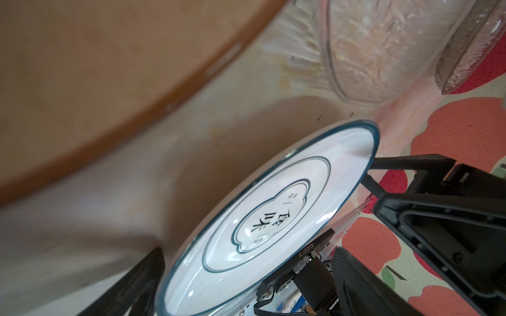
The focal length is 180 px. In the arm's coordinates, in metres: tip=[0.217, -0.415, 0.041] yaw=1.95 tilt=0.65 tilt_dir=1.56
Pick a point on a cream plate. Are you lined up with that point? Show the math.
Cream plate: pixel (273, 214)
Spot straight below the gripper: (229, 227)
Gap right in the image ≈ 0.035 m
Gap up in the image ≈ -0.017 m, ignoring height (the point only appears above the landing spot because of the viewpoint)
Image right, in the arm's axes = (cos(yaw), sin(yaw)) = (cos(1.95), sin(1.95)) = (-0.370, 0.929)
Image up, in the arm's axes = (-sin(yaw), cos(yaw)) = (-0.929, -0.370)
Move = gap right × image right + gap up × image up = 0.035 × (-0.370, 0.929) + (-0.017) × (-0.929, -0.370) = (0.003, 0.039) m
New position = tip + move = (0.217, -0.415) + (0.003, 0.039) = (0.220, -0.376) m
Length of the move = √(0.003² + 0.039²) = 0.039 m
Lined up (within 0.02 m)? 0.039 ≥ 0.02, so no
